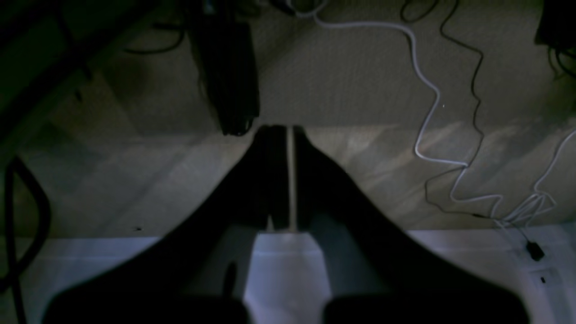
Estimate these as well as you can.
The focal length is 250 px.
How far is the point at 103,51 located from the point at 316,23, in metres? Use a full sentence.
The Euclidean distance from the point at 103,51 to the point at 316,23 measures 0.475 metres.
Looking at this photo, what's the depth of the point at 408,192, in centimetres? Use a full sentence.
Along the camera's viewing axis, the point at 408,192 is 98.4 centimetres out.
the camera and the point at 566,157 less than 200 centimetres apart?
Yes.
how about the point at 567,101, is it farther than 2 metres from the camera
No.
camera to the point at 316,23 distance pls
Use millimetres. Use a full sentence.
Seen from the camera, the point at 316,23 lies at a depth of 536 millimetres.
